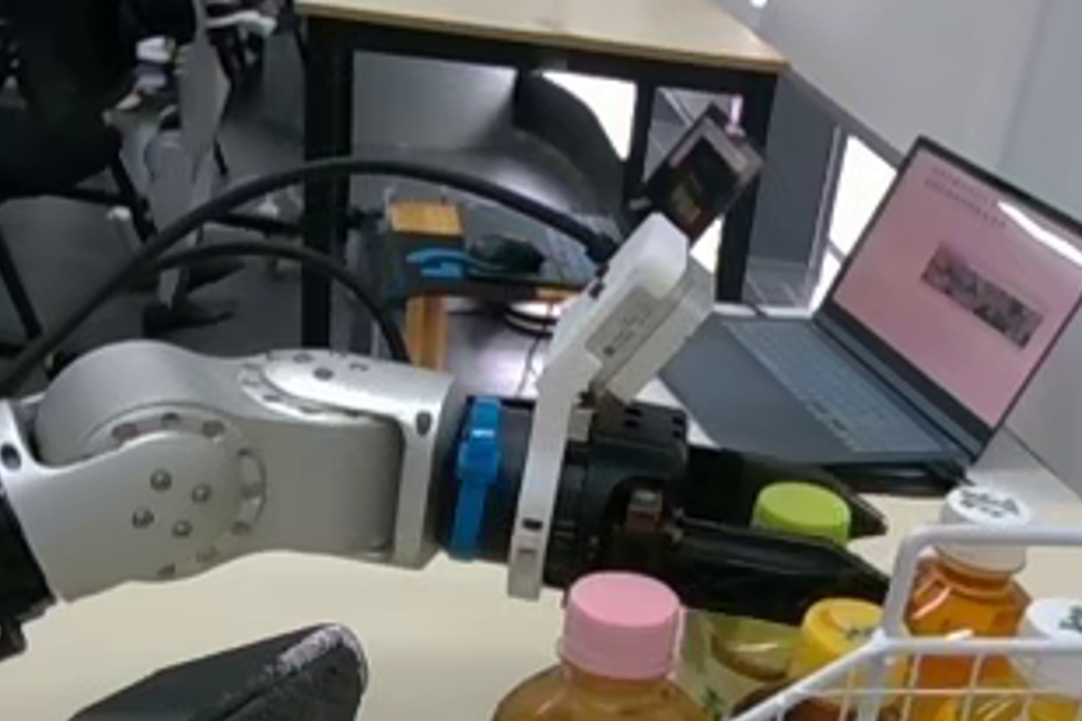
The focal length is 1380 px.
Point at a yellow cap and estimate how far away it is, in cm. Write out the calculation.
Position in the image: (828, 621)
Opposite edges: (792, 658), (865, 603)
Span in the image = sqrt((865 - 792)^2 + (658 - 603)^2) = 91 px
Physical span: about 2.8 cm
Depth = focal length * physical span / span in the image = 1380 * 2.8 / 91 = 42.5 cm
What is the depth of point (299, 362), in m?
0.41
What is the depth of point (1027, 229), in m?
1.17
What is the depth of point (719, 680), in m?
0.44
